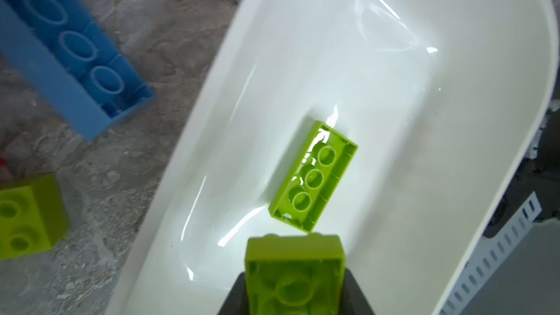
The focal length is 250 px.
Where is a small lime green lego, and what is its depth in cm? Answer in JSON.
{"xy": [294, 266], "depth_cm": 7.4}
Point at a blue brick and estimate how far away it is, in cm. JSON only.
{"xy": [17, 3], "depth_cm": 9.5}
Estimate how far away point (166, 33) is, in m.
0.13
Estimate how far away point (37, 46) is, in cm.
9.2
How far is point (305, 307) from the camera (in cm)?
7.7
